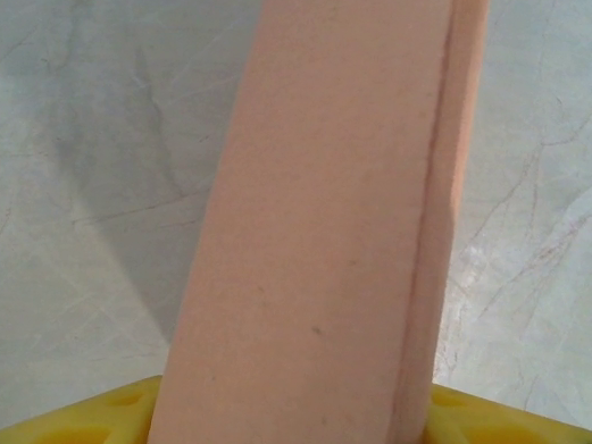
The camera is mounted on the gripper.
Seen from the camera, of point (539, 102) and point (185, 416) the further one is point (539, 102).
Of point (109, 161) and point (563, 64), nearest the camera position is point (109, 161).
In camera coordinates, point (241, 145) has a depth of 0.071 metres.
